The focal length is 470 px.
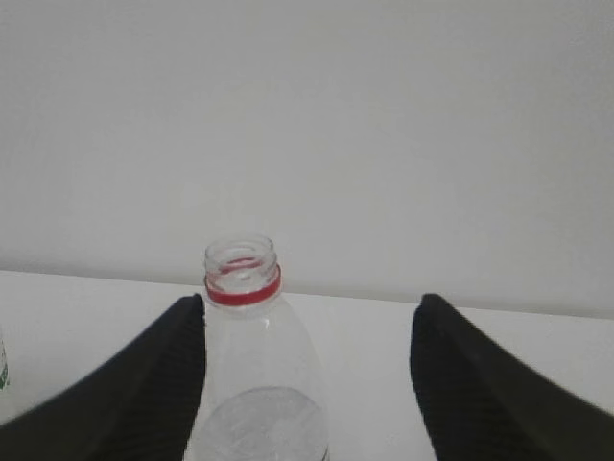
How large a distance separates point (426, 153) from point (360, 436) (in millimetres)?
266

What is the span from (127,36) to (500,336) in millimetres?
475

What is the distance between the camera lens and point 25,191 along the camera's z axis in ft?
1.939

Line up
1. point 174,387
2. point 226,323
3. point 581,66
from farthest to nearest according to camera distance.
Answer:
point 581,66, point 226,323, point 174,387

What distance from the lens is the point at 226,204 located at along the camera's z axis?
53.9 centimetres

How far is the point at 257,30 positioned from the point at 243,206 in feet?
0.620

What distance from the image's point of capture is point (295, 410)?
8.05 inches

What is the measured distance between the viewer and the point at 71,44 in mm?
492

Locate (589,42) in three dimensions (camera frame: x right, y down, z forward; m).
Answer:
(0.238, -0.145, 0.404)

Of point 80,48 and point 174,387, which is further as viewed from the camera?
point 80,48

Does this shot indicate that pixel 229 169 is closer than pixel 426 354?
No

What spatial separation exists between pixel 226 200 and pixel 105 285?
8.19 inches

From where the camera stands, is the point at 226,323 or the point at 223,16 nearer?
the point at 226,323

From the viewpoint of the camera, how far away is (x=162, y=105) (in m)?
0.501

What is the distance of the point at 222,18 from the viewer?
1.476 ft

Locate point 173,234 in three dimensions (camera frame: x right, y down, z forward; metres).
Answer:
(-0.166, 0.027, 0.574)

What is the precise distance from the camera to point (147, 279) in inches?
24.14

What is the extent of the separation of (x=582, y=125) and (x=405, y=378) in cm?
28.0

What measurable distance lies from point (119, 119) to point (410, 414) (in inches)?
16.39

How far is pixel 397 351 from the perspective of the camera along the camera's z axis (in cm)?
45.5

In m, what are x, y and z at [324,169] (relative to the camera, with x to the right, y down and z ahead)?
(0.016, -0.046, 0.499)

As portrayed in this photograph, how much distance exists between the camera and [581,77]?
416 mm

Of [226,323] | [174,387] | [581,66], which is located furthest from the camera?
[581,66]
